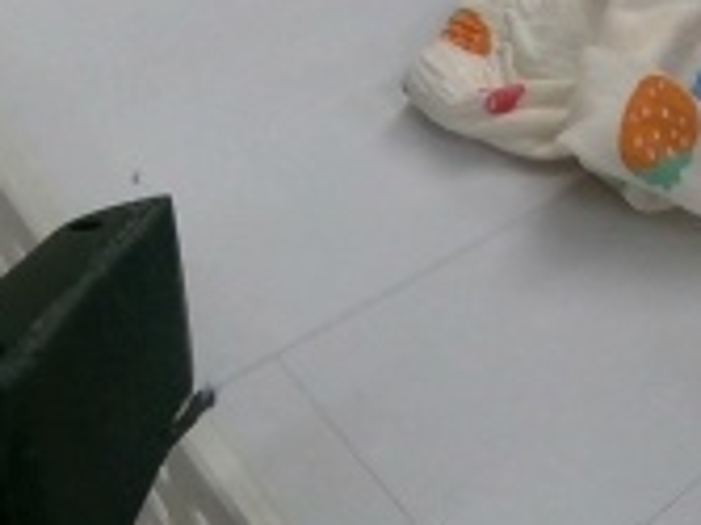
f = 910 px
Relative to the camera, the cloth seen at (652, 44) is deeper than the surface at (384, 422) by 1.4 inches.
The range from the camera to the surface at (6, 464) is 3.0 inches.
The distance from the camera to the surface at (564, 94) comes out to 11.4 inches.
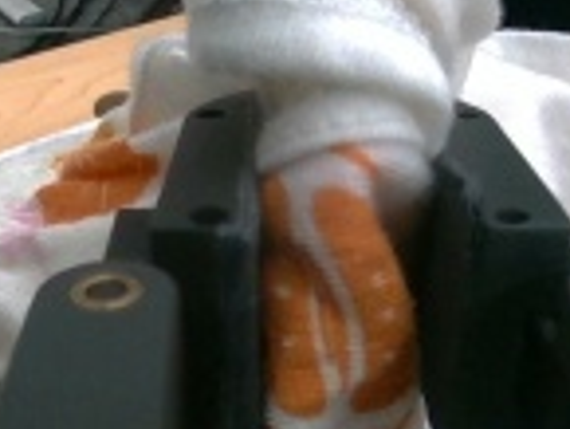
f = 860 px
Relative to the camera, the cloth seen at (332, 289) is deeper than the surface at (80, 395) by 1.1 inches.
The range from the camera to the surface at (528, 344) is 3.4 inches.
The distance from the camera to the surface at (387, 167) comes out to 3.8 inches.
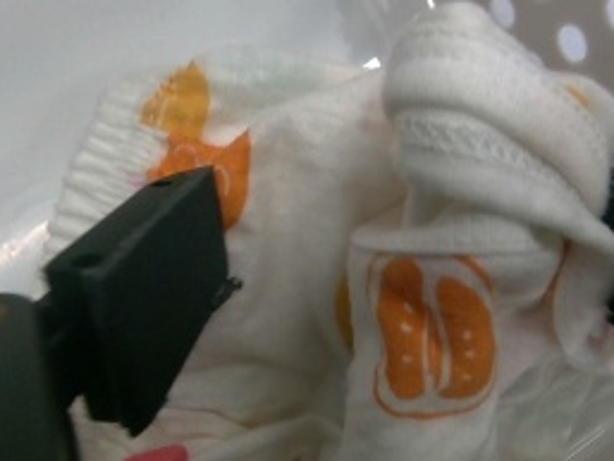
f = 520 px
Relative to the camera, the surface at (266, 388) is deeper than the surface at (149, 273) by 1.2 inches.
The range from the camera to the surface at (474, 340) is 2.7 inches.
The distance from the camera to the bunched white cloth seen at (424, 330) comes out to 2.7 inches.
